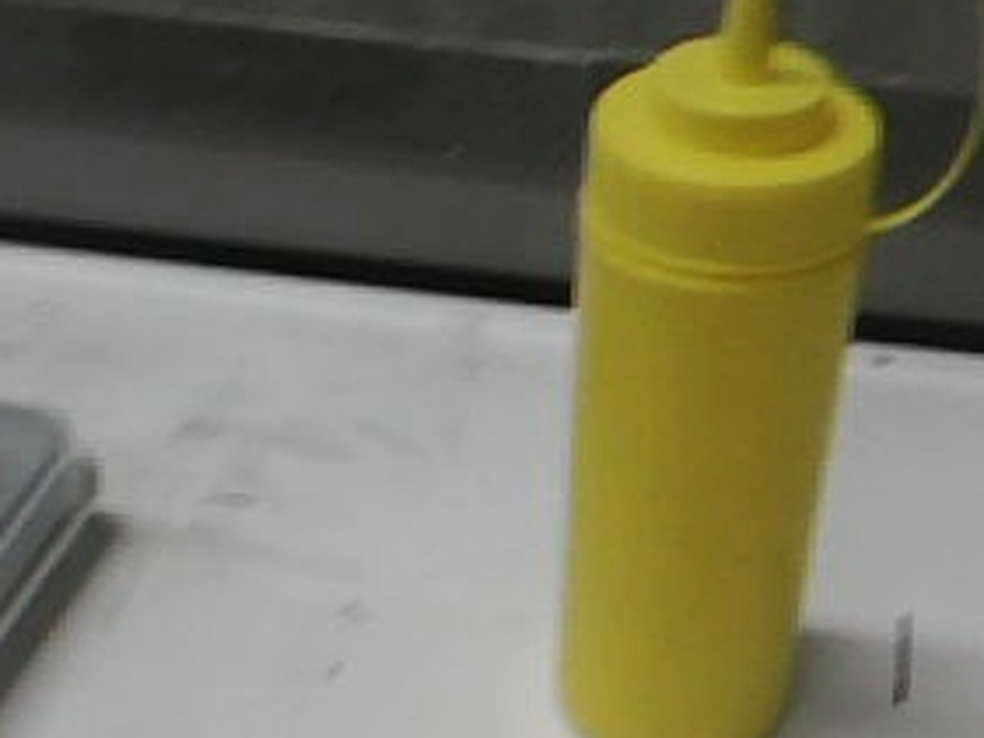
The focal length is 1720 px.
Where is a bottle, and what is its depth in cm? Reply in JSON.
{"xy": [733, 152], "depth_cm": 34.7}
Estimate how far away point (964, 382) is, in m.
0.593
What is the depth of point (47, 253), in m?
0.641
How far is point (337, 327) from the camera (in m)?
0.608
